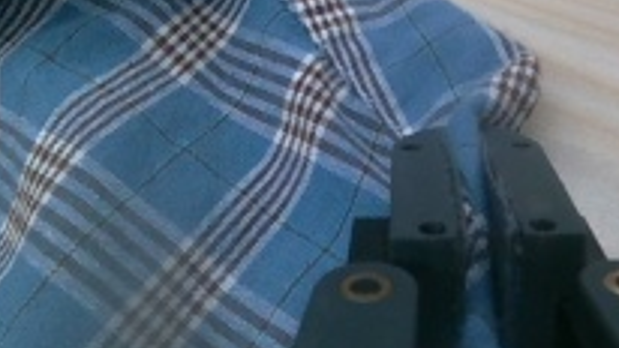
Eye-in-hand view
Input: If I'm looking through this camera, how far away is the spot at pixel (605,163)? Tell me briefly.
Output: 11.2 cm from the camera.
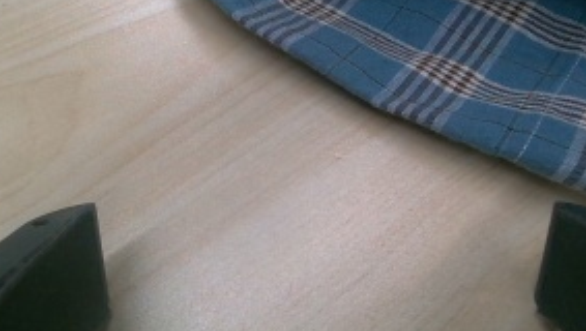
Input: If I'm looking through this camera, how far away is the spot at pixel (52,193)? Tell me briefly.
Output: 10.7 cm from the camera.
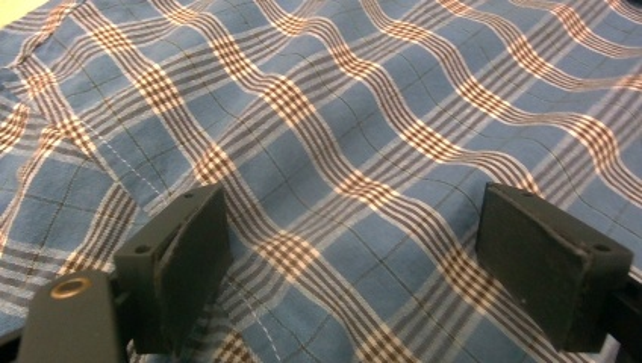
Input: If I'm looking through this camera, how far away is the spot at pixel (150,276)? Tell me briefly.
Output: 6.3 cm from the camera.
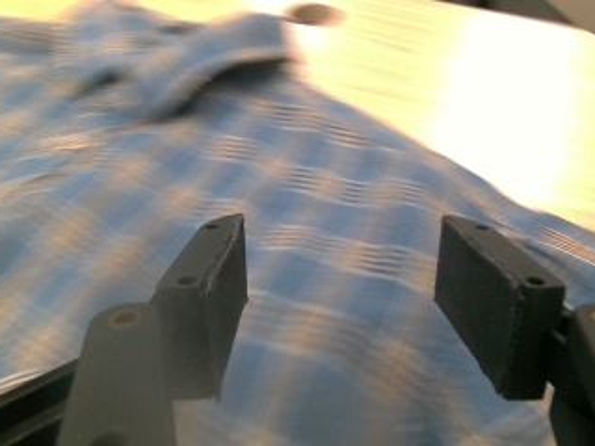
Input: If I'm looking through this camera, how far away is the spot at pixel (423,170)? Tell me briefly.
Output: 23.1 cm from the camera.
